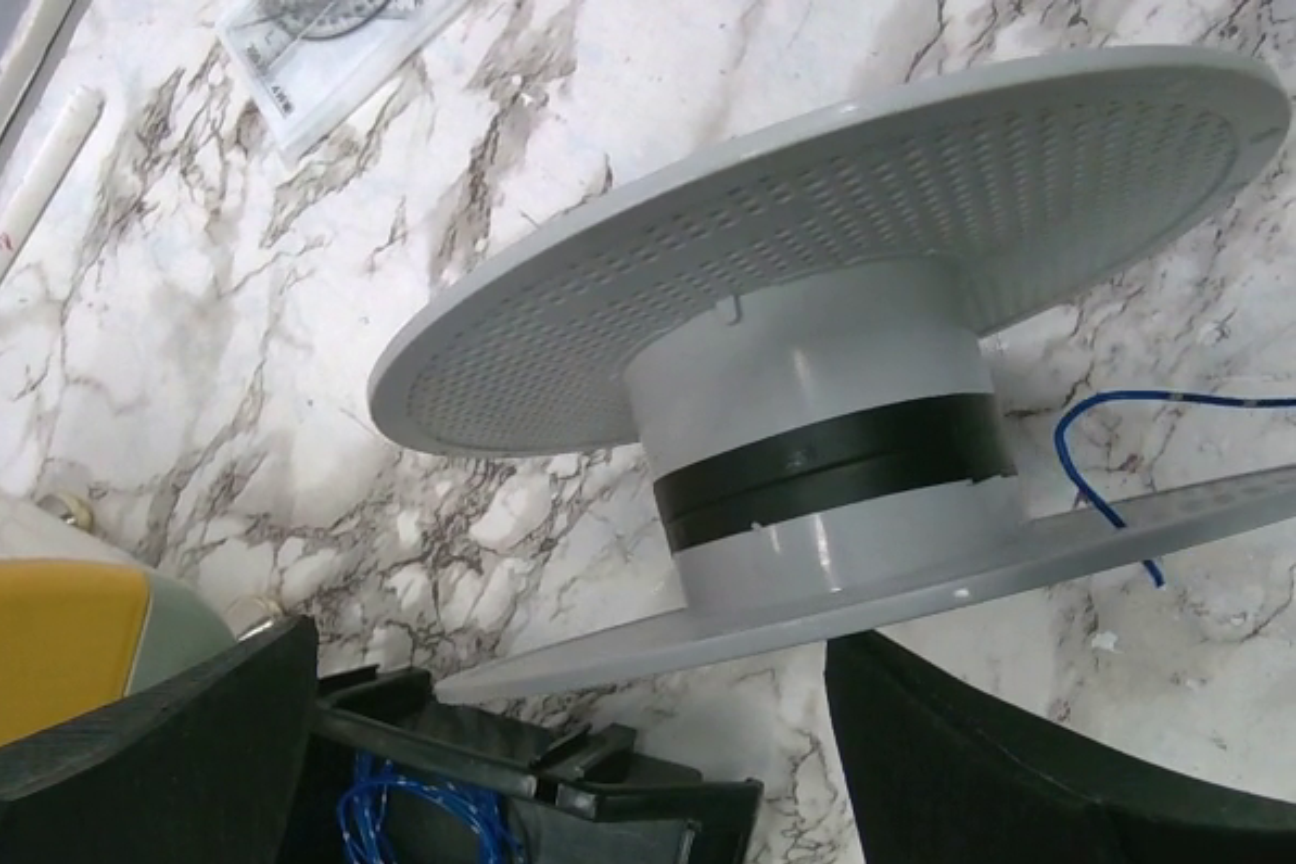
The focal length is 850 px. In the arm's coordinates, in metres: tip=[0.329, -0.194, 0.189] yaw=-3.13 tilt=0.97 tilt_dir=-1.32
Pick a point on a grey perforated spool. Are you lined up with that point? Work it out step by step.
Grey perforated spool: at (1027, 179)
Where the gripper would land if it went straight down: (744, 605)
Gap right in the image ≈ 0.076 m
Gap up in the image ≈ 0.076 m
Image right, in the arm's axes = (cos(yaw), sin(yaw)) = (cos(-3.13), sin(-3.13)) = (-1.000, -0.012)
Image up, in the arm's axes = (-sin(yaw), cos(yaw)) = (0.012, -1.000)
Move = gap right * image right + gap up * image up = 0.076 * (-1.000, -0.012) + 0.076 * (0.012, -1.000) = (-0.075, -0.077) m
Goal = tip + move = (0.329, -0.194) + (-0.075, -0.077) = (0.254, -0.271) m
Length of the move = sqrt((-0.075)^2 + (-0.077)^2) = 0.107 m
Lined up (within 0.02 m)? 0.107 >= 0.02, so no
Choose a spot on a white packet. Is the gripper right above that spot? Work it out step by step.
White packet: at (309, 55)
Where the gripper would land if it went straight down: (744, 605)
Gap right in the image ≈ -0.186 m
Gap up in the image ≈ 0.240 m
Image right, in the arm's axes = (cos(yaw), sin(yaw)) = (cos(-3.13), sin(-3.13)) = (-1.000, -0.012)
Image up, in the arm's axes = (-sin(yaw), cos(yaw)) = (0.012, -1.000)
Move = gap right * image right + gap up * image up = -0.186 * (-1.000, -0.012) + 0.240 * (0.012, -1.000) = (0.189, -0.238) m
Goal = tip + move = (0.329, -0.194) + (0.189, -0.238) = (0.518, -0.432) m
Length of the move = sqrt(0.189^2 + (-0.238)^2) = 0.304 m
Lined up (within 0.02 m)? 0.304 >= 0.02, so no
